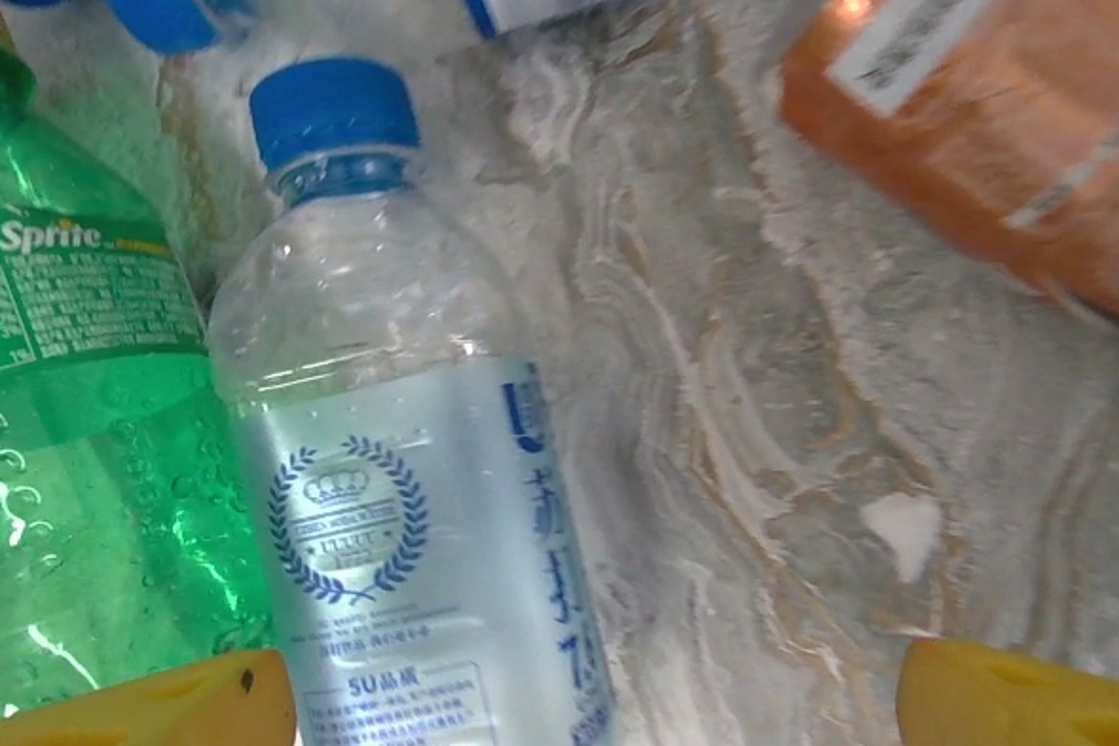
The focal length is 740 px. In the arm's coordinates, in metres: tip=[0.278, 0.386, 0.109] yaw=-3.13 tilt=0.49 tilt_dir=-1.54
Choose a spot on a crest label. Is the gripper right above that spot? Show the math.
Crest label: pixel (406, 513)
Where the gripper would land: (597, 609)
Gap right in the image ≈ -0.032 m
Gap up in the image ≈ 0.018 m
Image right, in the arm's axes = (cos(yaw), sin(yaw)) = (cos(-3.13), sin(-3.13)) = (-1.000, -0.012)
Image up, in the arm's axes = (-sin(yaw), cos(yaw)) = (0.012, -1.000)
Move = gap right × image right + gap up × image up = -0.032 × (-1.000, -0.012) + 0.018 × (0.012, -1.000) = (0.032, -0.018) m
New position = tip + move = (0.278, 0.386) + (0.032, -0.018) = (0.310, 0.368) m
Length of the move = √(0.032² + (-0.018)²) = 0.037 m
Lined up (within 0.02 m)? 0.037 ≥ 0.02, so no
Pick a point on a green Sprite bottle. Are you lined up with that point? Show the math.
Green Sprite bottle: pixel (76, 416)
Where the gripper would land: (597, 609)
Gap right in the image ≈ -0.090 m
Gap up in the image ≈ 0.036 m
Image right, in the arm's axes = (cos(yaw), sin(yaw)) = (cos(-3.13), sin(-3.13)) = (-1.000, -0.012)
Image up, in the arm's axes = (-sin(yaw), cos(yaw)) = (0.012, -1.000)
Move = gap right × image right + gap up × image up = -0.090 × (-1.000, -0.012) + 0.036 × (0.012, -1.000) = (0.090, -0.035) m
New position = tip + move = (0.278, 0.386) + (0.090, -0.035) = (0.368, 0.351) m
Length of the move = √(0.090² + (-0.035)²) = 0.097 m
Lined up (within 0.02 m)? 0.097 ≥ 0.02, so no
